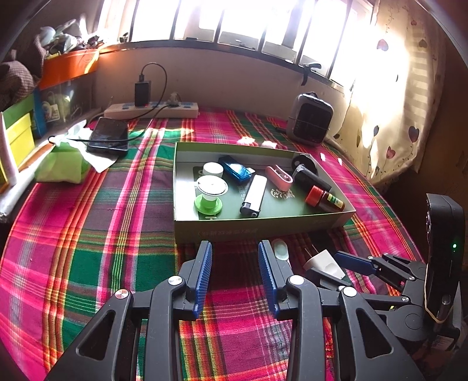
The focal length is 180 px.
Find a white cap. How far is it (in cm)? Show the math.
Position in the image: (213, 169)
Edge pixels: (203, 167), (223, 169)
Apparent size = sqrt((223 - 203)^2 + (169 - 167)^2) = 20 px
Real size: about 2.7 cm
Depth = focal length * real size / apparent size = 180 * 2.7 / 20 = 24.3 cm
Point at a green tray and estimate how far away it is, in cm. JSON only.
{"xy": [263, 226], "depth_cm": 17.6}
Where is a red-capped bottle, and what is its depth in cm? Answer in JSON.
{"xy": [325, 200], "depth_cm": 23.1}
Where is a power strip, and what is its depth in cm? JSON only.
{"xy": [152, 110], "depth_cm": 37.4}
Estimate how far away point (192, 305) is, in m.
0.068
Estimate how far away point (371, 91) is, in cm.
43.5
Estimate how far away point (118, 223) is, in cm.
16.7
